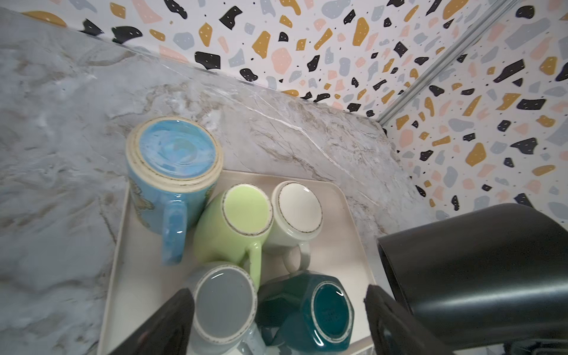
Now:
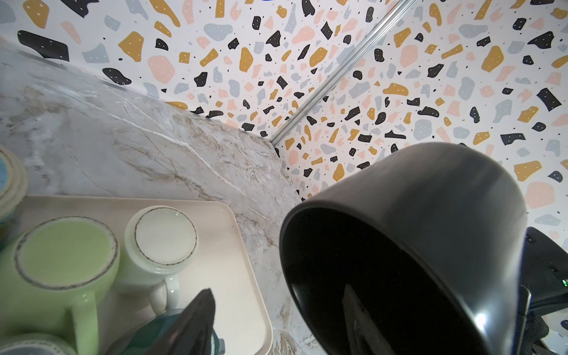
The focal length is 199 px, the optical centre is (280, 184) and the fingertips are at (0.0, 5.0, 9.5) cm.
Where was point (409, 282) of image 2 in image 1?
out of view
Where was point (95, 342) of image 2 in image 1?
[258, 281]
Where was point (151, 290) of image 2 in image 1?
[285, 252]
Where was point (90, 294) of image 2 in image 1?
[258, 243]
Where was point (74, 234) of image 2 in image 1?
[248, 196]
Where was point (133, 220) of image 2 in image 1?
[276, 191]
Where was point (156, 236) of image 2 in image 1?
[293, 206]
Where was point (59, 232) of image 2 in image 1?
[240, 194]
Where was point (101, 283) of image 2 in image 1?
[264, 237]
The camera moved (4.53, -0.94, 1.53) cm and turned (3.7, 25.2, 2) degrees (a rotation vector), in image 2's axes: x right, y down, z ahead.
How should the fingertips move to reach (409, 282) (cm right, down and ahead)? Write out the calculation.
In image 1: out of view, so can't triangulate
Depth ≈ 12.0 cm
Right of the camera ≈ 7.8 cm
Down from the camera ≈ 5.5 cm
From the fingertips = (right, down, depth) − fingertips = (7.8, 5.5, 12.0) − (0.0, 5.0, 9.5) = (7.8, 0.5, 2.5) cm
Between the fingers? no
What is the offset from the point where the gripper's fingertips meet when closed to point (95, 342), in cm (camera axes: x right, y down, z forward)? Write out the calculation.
In image 1: (258, 281)
Lens distortion: small
With the camera's turn undone = (258, 281) rotated by (-3.7, -25.2, -2) degrees = (160, 318)
Shift in x = 160 − 95 = 65 px
Pixels from centre = 160 − 280 = -120 px
Depth = (focal length × move right − pixels from centre × move ahead) / shift = (199 × 4.53 − (-120) × 1.53) / 65 = (901.47 − (-183.6)) / 65 = 1085.07 / 65 = 16.7 cm
Right of the camera ≈ -15.6 cm
Down from the camera ≈ 12.4 cm
From the fingertips = (right, down, depth) − fingertips = (-15.6, 12.4, 16.7) − (0.0, 5.0, 9.5) = (-15.6, 7.4, 7.2) cm
Between the fingers? no
